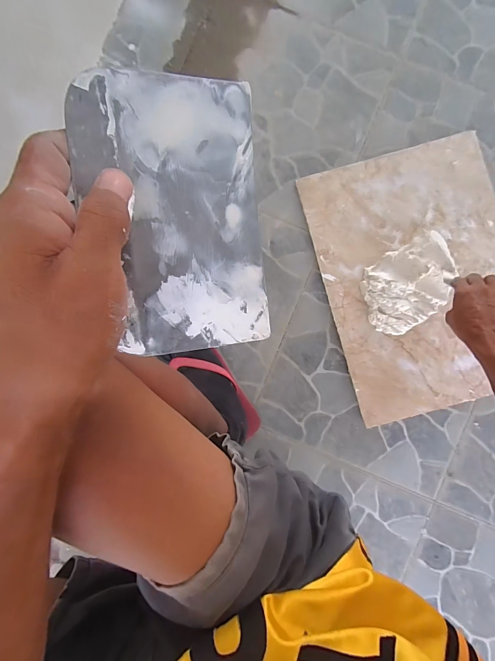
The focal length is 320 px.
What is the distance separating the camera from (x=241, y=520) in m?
0.261

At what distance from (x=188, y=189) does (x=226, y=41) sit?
0.695 meters

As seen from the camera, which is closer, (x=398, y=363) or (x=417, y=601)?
(x=417, y=601)

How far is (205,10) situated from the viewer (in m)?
0.645

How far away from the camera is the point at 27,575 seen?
6.58 inches

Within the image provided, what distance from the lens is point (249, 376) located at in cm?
63.5

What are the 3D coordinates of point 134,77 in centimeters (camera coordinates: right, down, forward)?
(-5.8, -13.0, 16.5)

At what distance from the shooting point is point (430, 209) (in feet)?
2.035

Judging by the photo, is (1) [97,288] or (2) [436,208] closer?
(1) [97,288]

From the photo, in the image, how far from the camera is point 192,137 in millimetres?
176

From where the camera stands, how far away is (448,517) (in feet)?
2.016

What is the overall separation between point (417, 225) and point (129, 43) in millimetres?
666

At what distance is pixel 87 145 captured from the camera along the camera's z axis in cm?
16.0

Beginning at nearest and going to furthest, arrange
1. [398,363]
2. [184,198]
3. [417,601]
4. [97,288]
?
1. [97,288]
2. [184,198]
3. [417,601]
4. [398,363]

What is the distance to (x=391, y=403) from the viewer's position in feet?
2.004

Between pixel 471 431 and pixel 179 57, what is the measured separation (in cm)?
93.9

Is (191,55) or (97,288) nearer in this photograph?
(97,288)

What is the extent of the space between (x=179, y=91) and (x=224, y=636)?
36.5cm

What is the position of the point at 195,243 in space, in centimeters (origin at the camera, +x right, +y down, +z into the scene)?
(-2.9, -4.8, 17.8)

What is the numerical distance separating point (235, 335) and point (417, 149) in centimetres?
65.4

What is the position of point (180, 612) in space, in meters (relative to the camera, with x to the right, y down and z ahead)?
(-0.058, 0.247, 0.282)

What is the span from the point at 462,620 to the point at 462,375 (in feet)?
1.537

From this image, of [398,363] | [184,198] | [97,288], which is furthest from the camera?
[398,363]
